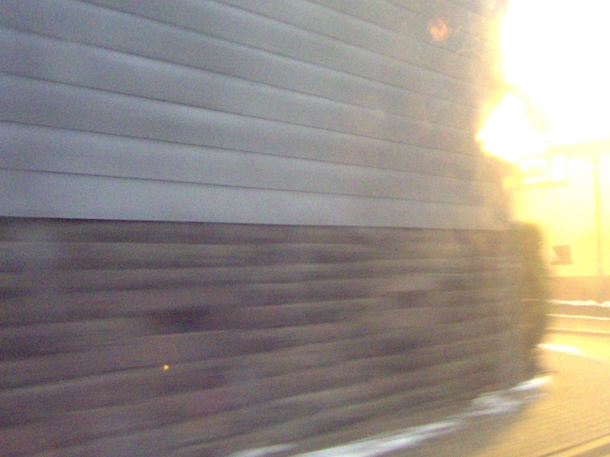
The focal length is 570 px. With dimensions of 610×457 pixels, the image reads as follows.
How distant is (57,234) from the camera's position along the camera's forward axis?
362 centimetres

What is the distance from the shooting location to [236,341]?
4.40 meters

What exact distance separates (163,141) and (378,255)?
93.0 inches

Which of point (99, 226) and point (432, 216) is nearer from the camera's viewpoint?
point (99, 226)

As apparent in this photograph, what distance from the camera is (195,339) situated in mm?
4152

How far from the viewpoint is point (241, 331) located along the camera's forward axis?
4.44 m

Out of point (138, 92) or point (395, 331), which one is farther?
point (395, 331)

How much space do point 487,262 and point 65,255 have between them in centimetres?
479

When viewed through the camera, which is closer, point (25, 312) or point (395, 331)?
point (25, 312)

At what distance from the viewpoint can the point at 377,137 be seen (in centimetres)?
558

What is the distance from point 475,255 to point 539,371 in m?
2.13

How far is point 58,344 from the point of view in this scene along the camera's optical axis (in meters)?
3.53

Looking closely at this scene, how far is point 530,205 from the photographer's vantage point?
22.4 m

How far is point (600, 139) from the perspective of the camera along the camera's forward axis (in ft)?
69.7

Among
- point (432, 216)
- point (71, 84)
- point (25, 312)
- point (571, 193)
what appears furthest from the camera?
point (571, 193)

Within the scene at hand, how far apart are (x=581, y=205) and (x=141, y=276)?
2097 centimetres

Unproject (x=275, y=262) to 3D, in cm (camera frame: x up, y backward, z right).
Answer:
(-27, -467, -24)

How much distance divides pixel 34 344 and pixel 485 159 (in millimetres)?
5239

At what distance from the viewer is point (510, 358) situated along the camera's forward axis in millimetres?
6980

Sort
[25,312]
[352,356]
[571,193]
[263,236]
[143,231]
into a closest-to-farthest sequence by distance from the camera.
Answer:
[25,312] < [143,231] < [263,236] < [352,356] < [571,193]

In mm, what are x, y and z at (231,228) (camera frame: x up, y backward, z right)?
(-3, -4444, -565)

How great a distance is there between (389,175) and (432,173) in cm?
68

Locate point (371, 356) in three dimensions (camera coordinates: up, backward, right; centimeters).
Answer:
(-117, -536, 63)
